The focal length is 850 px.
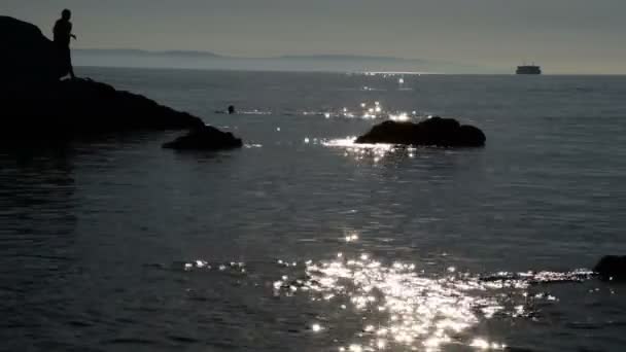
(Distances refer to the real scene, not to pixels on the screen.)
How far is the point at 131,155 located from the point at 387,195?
52.4ft

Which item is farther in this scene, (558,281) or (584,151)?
(584,151)

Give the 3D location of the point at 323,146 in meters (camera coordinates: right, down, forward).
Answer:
(0.69, -1.87, 54.22)

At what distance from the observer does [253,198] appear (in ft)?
95.9

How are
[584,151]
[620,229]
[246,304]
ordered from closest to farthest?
[246,304]
[620,229]
[584,151]

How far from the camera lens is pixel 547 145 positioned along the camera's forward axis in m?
57.5

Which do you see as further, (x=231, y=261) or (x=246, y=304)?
(x=231, y=261)

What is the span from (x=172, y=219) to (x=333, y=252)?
613 centimetres

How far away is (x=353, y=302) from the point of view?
15.3 metres

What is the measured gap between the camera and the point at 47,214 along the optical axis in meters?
24.2

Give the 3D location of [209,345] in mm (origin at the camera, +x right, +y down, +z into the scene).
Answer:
(-1553, 2543, 12766)

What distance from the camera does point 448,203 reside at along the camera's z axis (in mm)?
28516

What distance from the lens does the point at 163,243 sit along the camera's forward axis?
20359 millimetres

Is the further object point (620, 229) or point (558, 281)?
point (620, 229)

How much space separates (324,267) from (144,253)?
416cm

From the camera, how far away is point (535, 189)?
3288cm

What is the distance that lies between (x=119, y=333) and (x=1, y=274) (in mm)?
4756

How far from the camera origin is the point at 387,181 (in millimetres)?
34812

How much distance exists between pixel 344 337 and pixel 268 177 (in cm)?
2281

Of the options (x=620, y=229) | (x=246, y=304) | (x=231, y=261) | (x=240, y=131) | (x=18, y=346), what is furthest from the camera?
(x=240, y=131)

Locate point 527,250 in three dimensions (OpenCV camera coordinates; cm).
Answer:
(516, 180, 2045)

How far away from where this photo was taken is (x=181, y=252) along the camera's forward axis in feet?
63.3

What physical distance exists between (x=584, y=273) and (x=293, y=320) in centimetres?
720
